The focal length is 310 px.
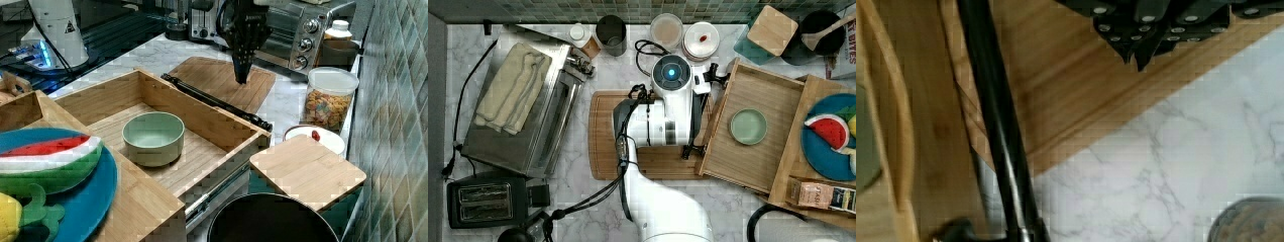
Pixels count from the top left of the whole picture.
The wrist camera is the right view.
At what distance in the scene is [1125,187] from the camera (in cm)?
28.2

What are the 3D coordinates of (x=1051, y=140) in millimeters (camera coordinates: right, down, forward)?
(-21, 21, 278)

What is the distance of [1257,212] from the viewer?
24.6 centimetres

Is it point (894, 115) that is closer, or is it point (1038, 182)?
point (894, 115)

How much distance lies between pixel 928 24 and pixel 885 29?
61 millimetres

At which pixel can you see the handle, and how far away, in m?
(998,125), 0.206 m

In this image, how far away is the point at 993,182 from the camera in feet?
0.955

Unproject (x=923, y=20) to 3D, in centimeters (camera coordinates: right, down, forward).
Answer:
(-12.1, -7.7, 24.9)

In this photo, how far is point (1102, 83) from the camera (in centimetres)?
27.7

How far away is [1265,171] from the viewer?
0.274 metres

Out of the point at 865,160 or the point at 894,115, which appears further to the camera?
the point at 865,160

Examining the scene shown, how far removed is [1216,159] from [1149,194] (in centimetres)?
6.7

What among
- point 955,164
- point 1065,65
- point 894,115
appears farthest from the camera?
point 1065,65

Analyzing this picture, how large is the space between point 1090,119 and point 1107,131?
0.061ft

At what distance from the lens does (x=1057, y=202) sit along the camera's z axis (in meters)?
0.288

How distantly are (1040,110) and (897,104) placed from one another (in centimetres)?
11.4

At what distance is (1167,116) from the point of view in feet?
0.918

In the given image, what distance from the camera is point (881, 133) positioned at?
0.183 metres
